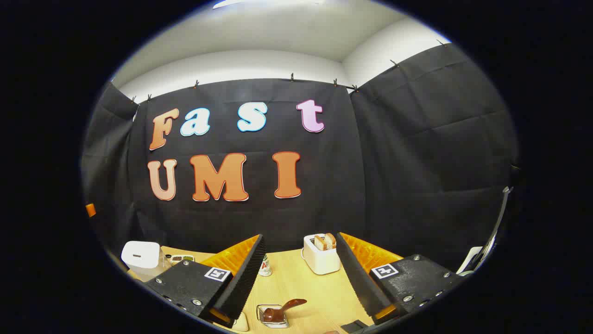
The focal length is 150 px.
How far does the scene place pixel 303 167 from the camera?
3.019ft

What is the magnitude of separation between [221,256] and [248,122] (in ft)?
2.99

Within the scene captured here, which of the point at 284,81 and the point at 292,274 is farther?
the point at 284,81

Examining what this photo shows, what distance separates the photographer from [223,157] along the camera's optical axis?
0.80 meters

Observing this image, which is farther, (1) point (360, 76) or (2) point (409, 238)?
(1) point (360, 76)

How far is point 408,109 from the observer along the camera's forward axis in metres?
0.61

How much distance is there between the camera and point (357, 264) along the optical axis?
82mm

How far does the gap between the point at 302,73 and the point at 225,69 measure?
0.87m

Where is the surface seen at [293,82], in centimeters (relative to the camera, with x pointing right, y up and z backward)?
(-3.3, 78.2, -98.0)

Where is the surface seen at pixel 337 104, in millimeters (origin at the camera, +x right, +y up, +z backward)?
(314, 585, -1024)

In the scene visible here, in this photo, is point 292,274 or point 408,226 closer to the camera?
point 292,274

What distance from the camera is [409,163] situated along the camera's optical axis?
0.64 m

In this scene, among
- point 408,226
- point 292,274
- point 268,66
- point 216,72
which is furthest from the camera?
point 268,66

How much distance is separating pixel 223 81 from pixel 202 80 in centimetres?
33.4

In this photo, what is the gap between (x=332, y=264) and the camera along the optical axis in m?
0.46

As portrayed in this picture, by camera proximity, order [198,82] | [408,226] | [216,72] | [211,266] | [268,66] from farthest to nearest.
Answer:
1. [268,66]
2. [216,72]
3. [198,82]
4. [408,226]
5. [211,266]

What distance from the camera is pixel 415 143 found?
600 millimetres

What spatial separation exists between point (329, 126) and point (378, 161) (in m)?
0.44

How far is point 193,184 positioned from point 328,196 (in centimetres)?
86.4

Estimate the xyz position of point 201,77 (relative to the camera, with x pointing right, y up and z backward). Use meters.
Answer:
(-0.932, 1.013, -0.908)

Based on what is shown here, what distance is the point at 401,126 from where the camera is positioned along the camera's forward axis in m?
0.68

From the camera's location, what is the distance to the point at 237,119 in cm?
83.8

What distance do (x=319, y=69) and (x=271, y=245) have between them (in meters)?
2.15
